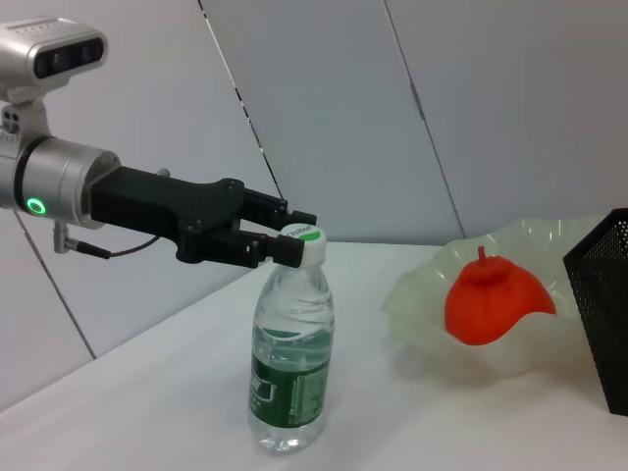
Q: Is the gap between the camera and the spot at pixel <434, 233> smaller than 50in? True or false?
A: true
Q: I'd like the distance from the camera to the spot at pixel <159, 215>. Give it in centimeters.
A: ~39cm
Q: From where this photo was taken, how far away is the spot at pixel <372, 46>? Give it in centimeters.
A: ~72cm
